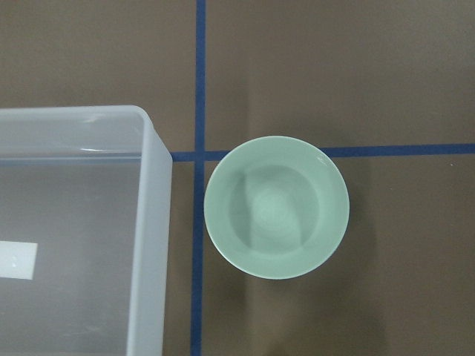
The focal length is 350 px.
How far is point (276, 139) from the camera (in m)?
0.295
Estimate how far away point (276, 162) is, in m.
0.327
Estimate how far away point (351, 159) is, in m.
0.332
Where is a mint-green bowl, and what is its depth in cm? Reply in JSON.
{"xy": [277, 203], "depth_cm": 32.8}
